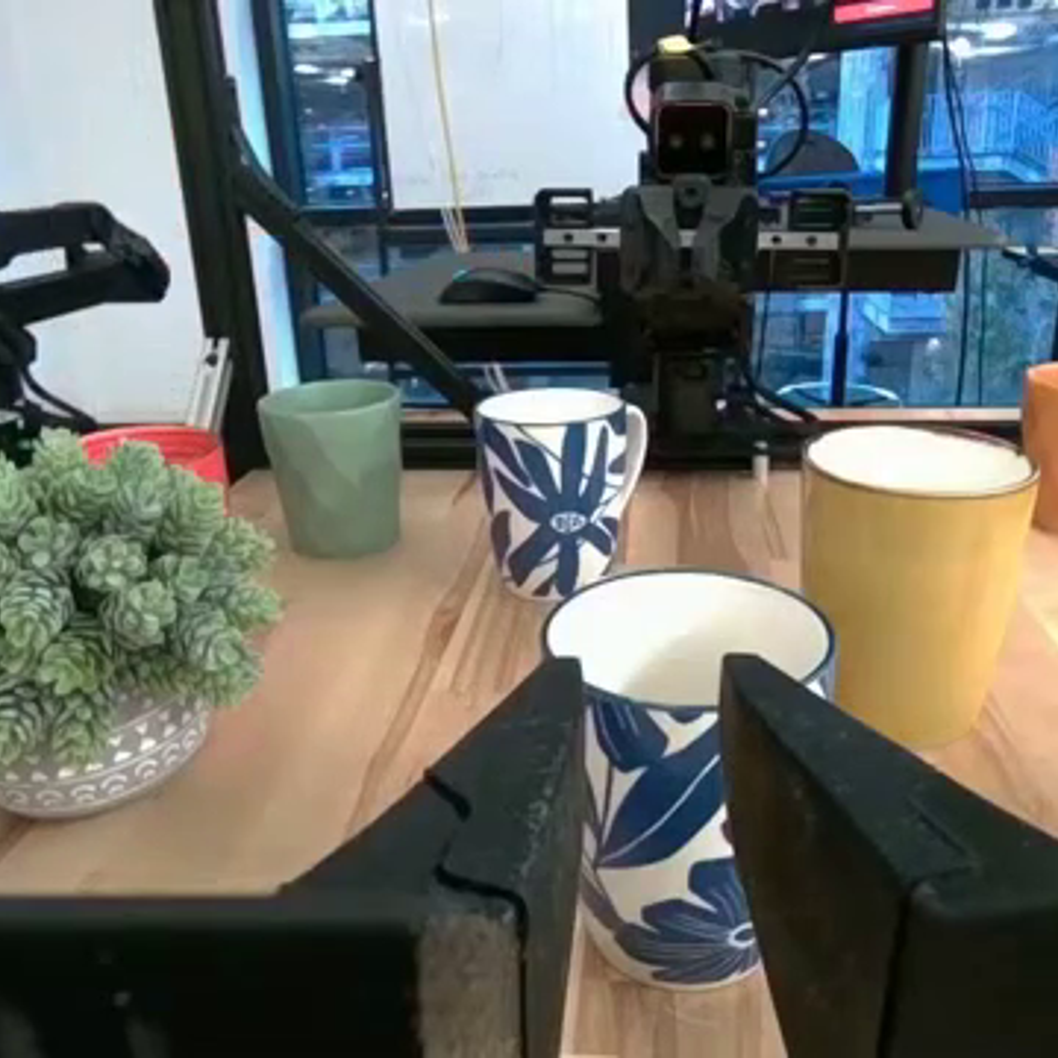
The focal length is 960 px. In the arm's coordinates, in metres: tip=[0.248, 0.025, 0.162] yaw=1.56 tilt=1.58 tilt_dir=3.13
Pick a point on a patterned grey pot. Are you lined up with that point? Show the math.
Patterned grey pot: at (48, 792)
Going straight down, the gripper lands: below the picture
Offset right in the picture: about -0.203 m
Offset up in the picture: about 0.195 m
Picture right, in the arm's axes = (cos(yaw), sin(yaw)) = (cos(1.56), sin(1.56)) = (0.011, 1.000)
Picture up, in the arm's axes = (-sin(yaw), cos(yaw)) = (-1.000, 0.011)
Move = offset right * picture right + offset up * picture up = -0.203 * (0.011, 1.000) + 0.195 * (-1.000, 0.011) = (-0.197, -0.201) m
Target = tip + move = (0.248, 0.025) + (-0.197, -0.201) = (0.051, -0.176) m
Length of the move = sqrt((-0.197)^2 + (-0.201)^2) = 0.281 m
Lined up (within 0.02 m)? 0.281 >= 0.02, so no
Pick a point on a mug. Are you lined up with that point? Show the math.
Mug: at (562, 439)
Going straight down, the gripper lands: below the picture
Offset right in the picture: about -0.015 m
Offset up in the picture: about 0.389 m
Picture right, in the arm's axes = (cos(yaw), sin(yaw)) = (cos(1.56), sin(1.56)) = (0.011, 1.000)
Picture up, in the arm's axes = (-sin(yaw), cos(yaw)) = (-1.000, 0.011)
Move = offset right * picture right + offset up * picture up = -0.015 * (0.011, 1.000) + 0.389 * (-1.000, 0.011) = (-0.389, -0.011) m
Target = tip + move = (0.248, 0.025) + (-0.389, -0.011) = (-0.141, 0.014) m
Length of the move = sqrt((-0.389)^2 + (-0.011)^2) = 0.389 m
Lined up (within 0.02 m)? 0.389 >= 0.02, so no
